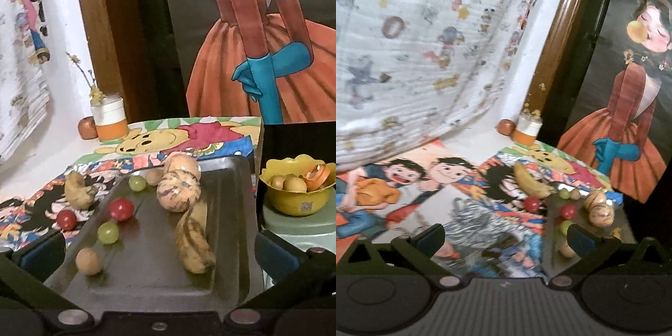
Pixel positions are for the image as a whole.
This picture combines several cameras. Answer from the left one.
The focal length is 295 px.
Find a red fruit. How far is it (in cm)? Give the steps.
Position in the image: (121, 208)
Opposite edges: (110, 215), (132, 203)
Apparent span = sqrt((132 - 110)**2 + (215 - 203)**2) = 25 px
Physical span ~ 3.2 cm
Distance = focal length * physical span / apparent span = 295 * 3.2 / 25 = 37.8 cm
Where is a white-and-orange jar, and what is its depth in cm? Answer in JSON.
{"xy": [110, 119], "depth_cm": 69.2}
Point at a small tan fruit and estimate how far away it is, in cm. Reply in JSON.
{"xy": [89, 260], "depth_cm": 27.4}
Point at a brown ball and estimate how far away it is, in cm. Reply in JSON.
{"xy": [87, 128], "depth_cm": 75.4}
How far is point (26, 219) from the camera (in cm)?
41.6
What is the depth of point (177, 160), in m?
0.392
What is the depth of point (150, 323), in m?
0.053
